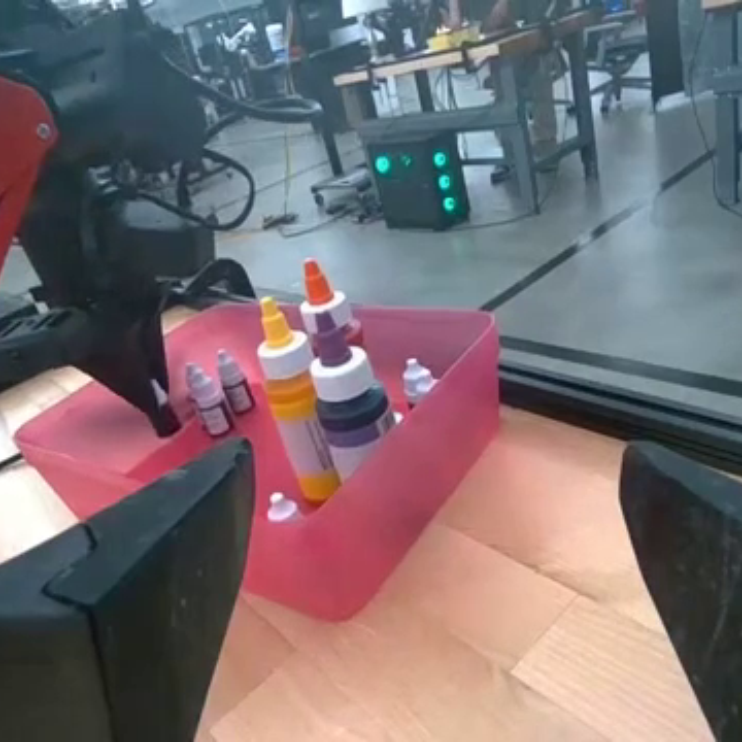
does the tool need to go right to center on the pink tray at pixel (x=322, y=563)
no
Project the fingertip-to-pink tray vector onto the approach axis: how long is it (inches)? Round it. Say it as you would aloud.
five inches
